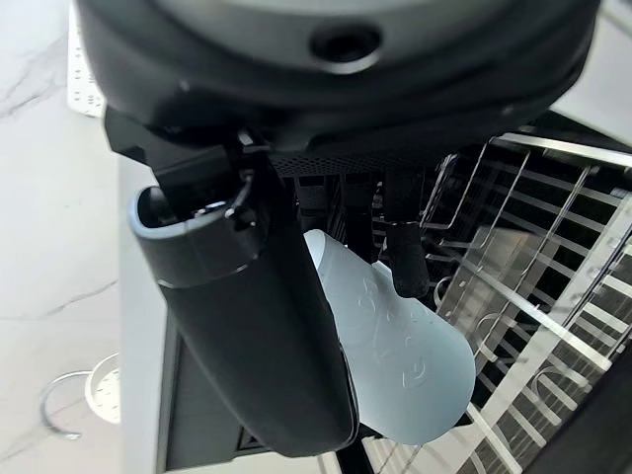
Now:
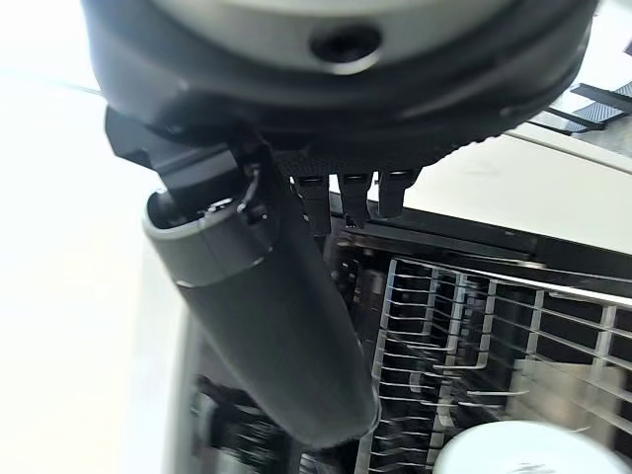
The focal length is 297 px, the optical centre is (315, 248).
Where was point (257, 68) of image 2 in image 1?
on the gripper
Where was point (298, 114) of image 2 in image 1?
on the gripper
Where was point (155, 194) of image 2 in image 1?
on the gripper
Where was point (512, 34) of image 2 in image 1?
on the gripper
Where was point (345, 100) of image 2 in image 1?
on the gripper
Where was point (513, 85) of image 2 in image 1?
on the gripper
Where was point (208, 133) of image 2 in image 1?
on the gripper
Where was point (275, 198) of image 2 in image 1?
on the gripper
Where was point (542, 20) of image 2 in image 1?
on the gripper
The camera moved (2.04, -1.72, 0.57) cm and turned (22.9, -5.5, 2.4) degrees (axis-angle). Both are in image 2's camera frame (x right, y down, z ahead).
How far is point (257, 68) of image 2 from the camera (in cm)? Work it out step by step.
Match in image 1: it moves with the camera, so can't triangulate
Estimated depth: about 4.3 cm
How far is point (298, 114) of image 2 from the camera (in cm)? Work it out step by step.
Match in image 1: it moves with the camera, so can't triangulate
Estimated depth: about 4.9 cm
